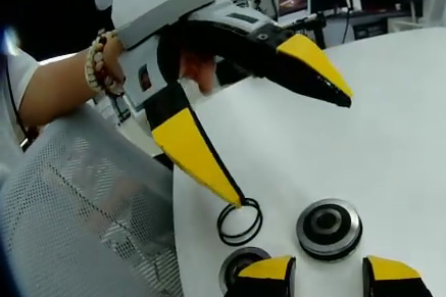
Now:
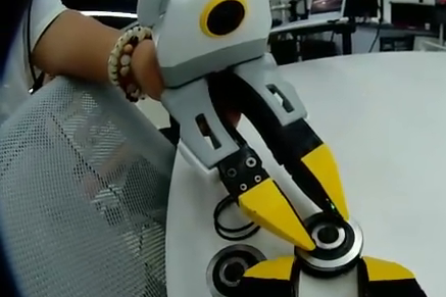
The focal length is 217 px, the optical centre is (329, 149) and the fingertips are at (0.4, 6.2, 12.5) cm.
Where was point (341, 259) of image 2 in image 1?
[340, 242]
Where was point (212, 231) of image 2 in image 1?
[218, 241]
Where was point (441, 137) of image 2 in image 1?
[422, 113]
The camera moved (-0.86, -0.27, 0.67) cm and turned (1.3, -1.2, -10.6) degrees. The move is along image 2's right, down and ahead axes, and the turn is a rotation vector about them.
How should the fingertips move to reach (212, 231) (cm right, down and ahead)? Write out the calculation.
Same point in image 1: (218, 241)
Lens distortion: too large to triangulate
Depth by eye ≈ 14.0 cm
Right of the camera ≈ -8.9 cm
Down from the camera ≈ 6.2 cm
From the fingertips = (right, down, depth) − fingertips = (-8.9, 6.2, 14.0) − (0.4, 6.2, 12.5) = (-9.3, 0.0, 1.5) cm
Would the fingertips close on that exact spot? no
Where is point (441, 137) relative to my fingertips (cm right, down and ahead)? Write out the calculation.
Same point in image 1: (422, 113)
Lens distortion: too large to triangulate
Depth by eye ≈ 23.3 cm
Right of the camera ≈ 13.3 cm
Down from the camera ≈ -1.5 cm
From the fingertips = (right, down, depth) − fingertips = (13.3, -1.5, 23.3) − (0.4, 6.2, 12.5) = (12.9, -7.7, 10.8) cm
Would the fingertips close on that exact spot? no
